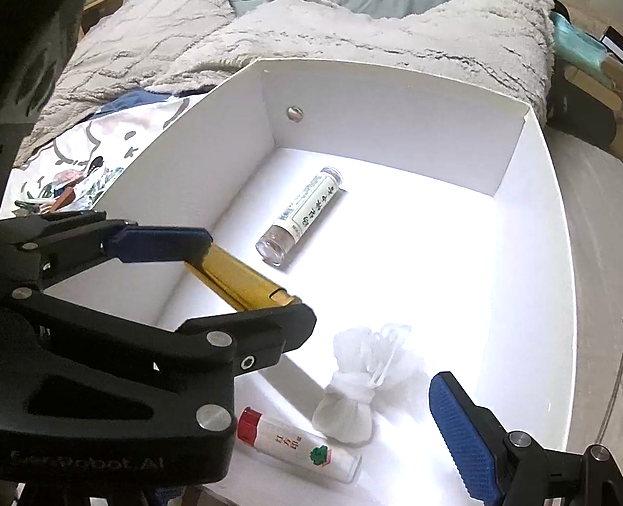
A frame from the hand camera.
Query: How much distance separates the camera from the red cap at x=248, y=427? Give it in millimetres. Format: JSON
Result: {"value_mm": 175}
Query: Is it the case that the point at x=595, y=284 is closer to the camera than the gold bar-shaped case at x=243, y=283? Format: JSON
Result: {"value": false}
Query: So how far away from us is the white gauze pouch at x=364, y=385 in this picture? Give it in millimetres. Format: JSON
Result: {"value_mm": 167}
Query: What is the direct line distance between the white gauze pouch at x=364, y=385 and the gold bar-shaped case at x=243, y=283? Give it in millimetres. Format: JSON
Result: {"value_mm": 93}
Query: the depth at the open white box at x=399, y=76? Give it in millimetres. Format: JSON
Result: {"value_mm": 236}
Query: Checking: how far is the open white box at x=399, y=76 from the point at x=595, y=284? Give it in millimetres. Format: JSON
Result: {"value_mm": 292}
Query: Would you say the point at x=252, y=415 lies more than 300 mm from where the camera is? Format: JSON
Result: {"value": false}
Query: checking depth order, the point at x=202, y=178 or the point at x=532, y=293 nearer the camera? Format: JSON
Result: {"value": "point at x=532, y=293"}
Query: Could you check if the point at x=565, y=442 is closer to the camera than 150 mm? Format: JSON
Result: {"value": true}
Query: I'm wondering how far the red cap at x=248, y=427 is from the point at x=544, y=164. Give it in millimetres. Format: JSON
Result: {"value_mm": 258}
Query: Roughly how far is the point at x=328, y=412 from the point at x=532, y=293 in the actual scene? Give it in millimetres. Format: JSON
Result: {"value_mm": 138}
